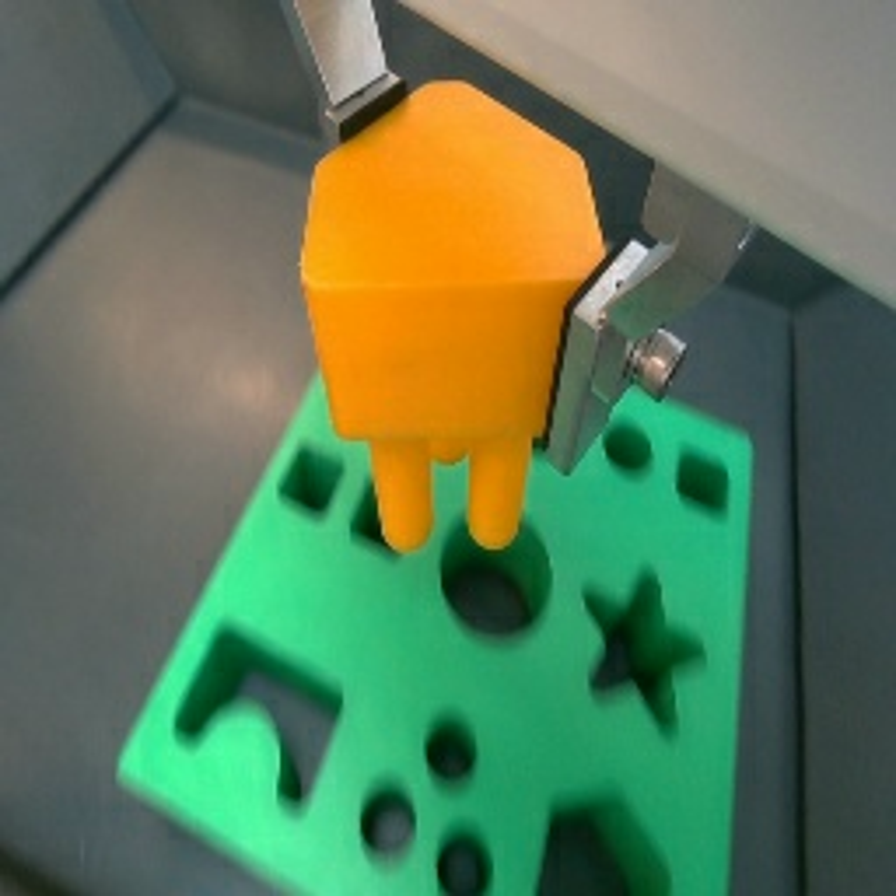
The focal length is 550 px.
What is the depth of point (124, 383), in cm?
35.1
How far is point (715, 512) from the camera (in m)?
0.29
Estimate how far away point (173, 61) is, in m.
0.47
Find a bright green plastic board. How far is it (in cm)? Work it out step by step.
Position in the image: (446, 698)
Endpoints: (183, 637), (739, 649)
Span in the image = √((739 - 183)² + (649 - 637)²) = 556 px
True span ≈ 24.4 cm
Depth = focal length × true span / span in the image = 550 × 24.4 / 556 = 24.1 cm
